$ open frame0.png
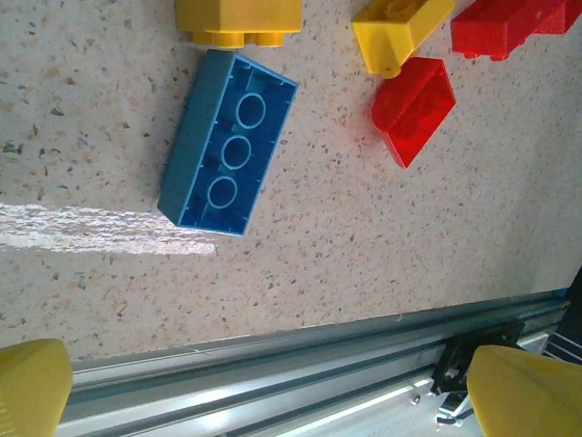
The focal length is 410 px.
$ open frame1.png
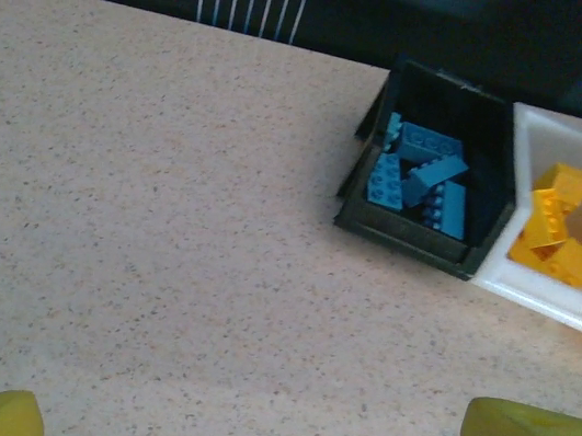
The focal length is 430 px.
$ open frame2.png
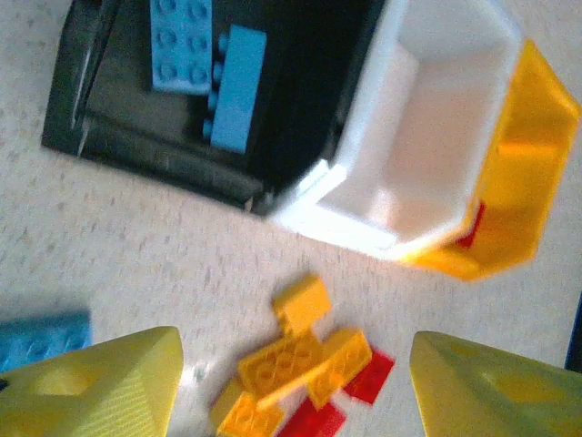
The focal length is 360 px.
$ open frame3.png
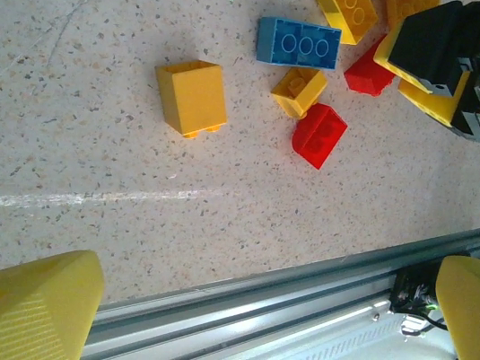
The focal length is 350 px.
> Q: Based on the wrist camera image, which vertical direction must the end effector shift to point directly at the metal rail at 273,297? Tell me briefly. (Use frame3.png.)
Needs to go down.
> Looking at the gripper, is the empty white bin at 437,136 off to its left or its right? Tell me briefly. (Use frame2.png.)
Right, as far as I can tell.
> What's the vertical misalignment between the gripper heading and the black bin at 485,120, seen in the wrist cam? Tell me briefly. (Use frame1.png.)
I'd say 0.4in up.
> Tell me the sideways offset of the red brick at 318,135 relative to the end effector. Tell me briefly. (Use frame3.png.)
I'd say 1.6in right.
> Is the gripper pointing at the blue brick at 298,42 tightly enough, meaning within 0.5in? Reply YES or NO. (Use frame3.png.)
NO
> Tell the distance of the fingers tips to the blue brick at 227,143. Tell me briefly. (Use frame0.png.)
The gap is 3.5in.
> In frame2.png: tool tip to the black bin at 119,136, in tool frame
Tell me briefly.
Head 3.2in left, 1.3in up and 3.5in forward.
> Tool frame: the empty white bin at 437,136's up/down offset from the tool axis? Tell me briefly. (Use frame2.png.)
Go 0.2in up.
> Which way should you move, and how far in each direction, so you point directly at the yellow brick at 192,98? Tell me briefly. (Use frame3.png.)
About 1.8in left and 0.1in up.
